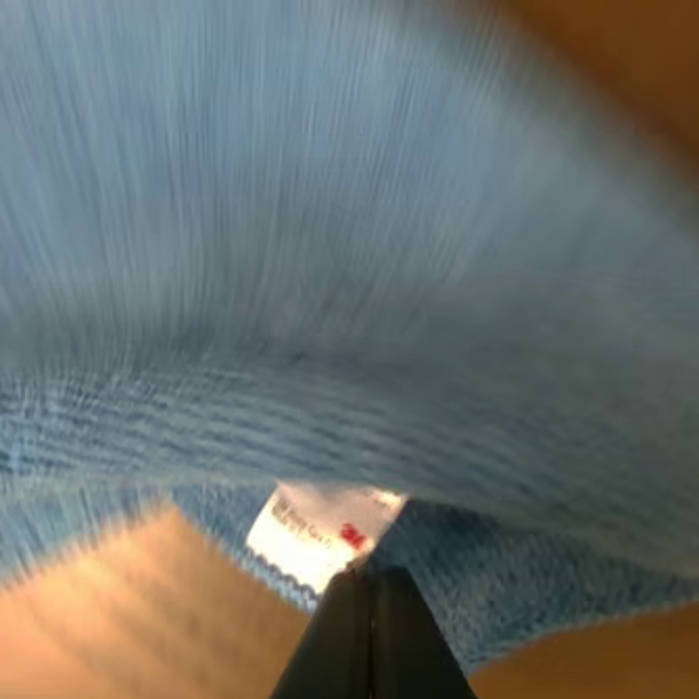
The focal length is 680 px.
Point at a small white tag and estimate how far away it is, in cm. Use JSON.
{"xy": [322, 522], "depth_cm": 13.7}
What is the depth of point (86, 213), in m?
0.132
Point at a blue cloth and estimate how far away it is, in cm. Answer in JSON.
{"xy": [151, 251], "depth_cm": 13.2}
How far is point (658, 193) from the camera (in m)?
0.123
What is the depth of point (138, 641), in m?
0.145
